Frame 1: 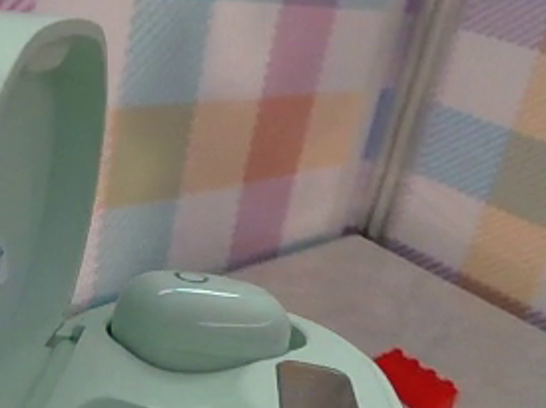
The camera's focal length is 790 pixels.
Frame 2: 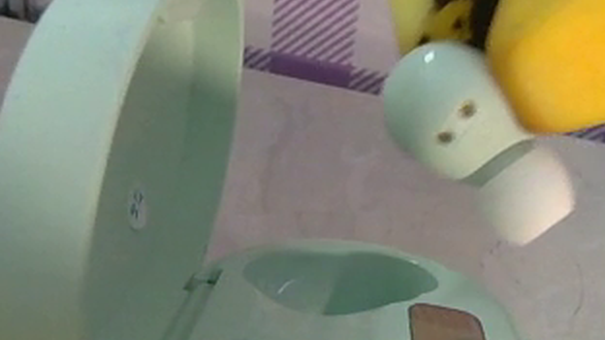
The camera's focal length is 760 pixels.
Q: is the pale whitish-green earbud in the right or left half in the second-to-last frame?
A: left
